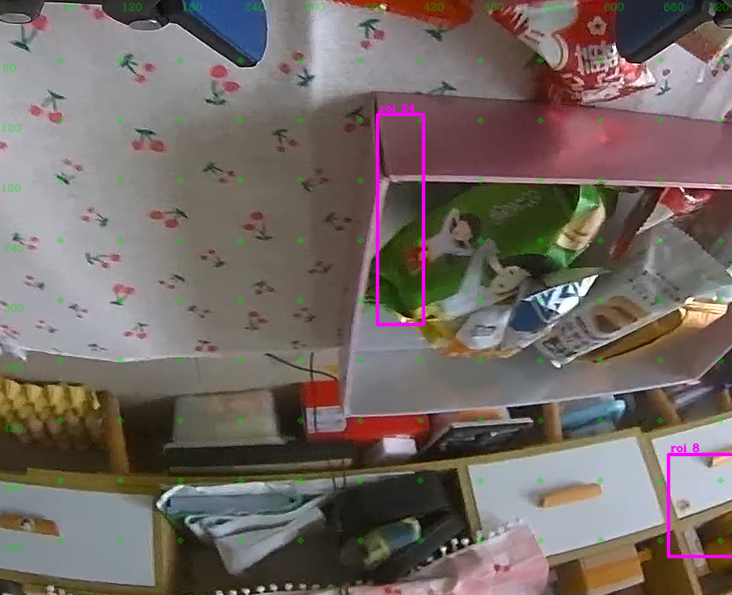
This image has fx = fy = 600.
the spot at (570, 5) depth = 0.163 m
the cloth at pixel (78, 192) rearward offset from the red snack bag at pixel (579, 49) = 0.062 m
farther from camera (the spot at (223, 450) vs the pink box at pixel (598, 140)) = the spot at (223, 450)
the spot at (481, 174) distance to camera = 0.195 m
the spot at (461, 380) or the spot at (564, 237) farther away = the spot at (461, 380)
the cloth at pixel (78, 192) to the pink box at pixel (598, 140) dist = 0.219 m
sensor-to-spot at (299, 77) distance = 0.205 m
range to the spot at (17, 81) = 0.185 m
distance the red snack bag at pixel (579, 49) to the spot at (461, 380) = 0.235 m
